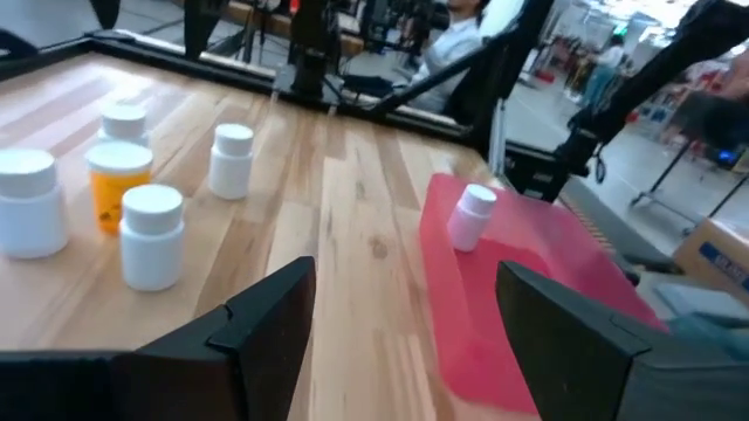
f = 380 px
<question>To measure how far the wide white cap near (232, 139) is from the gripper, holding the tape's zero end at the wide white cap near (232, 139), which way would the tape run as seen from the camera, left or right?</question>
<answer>right</answer>
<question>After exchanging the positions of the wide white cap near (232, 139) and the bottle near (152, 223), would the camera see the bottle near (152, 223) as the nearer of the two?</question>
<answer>no</answer>
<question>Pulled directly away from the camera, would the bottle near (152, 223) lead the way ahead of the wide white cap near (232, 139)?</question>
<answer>no</answer>
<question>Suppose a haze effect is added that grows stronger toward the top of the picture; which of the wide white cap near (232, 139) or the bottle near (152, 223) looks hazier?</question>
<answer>the wide white cap</answer>
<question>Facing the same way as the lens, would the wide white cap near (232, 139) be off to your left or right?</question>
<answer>left</answer>
